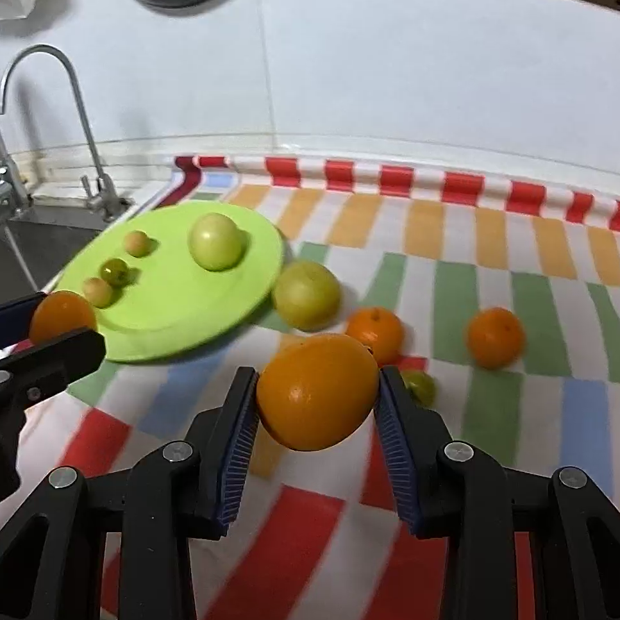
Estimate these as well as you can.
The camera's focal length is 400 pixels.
Planning a pinch grasp: is the yellow-green fruit @ x=309, y=293 narrower than the 0.8 inches finger gap? Reply YES or NO.
NO
Is the lime green plate nearer the camera than the orange @ x=319, y=386, or is it the reverse?
the orange
Depth of the yellow-green fruit @ x=309, y=293 from the viewer? Round it.
10 inches
